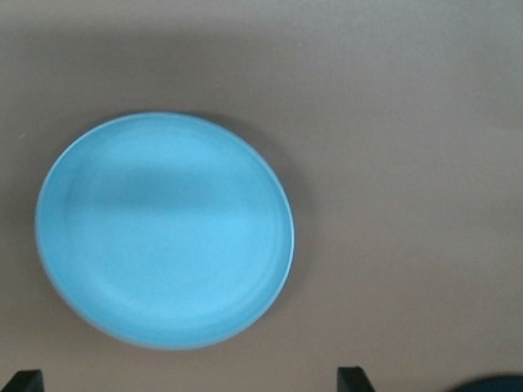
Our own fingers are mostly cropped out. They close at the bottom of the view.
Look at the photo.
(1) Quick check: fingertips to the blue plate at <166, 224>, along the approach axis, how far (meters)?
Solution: 0.239 meters.
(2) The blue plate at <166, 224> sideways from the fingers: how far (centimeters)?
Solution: 3.4 centimeters to the left.
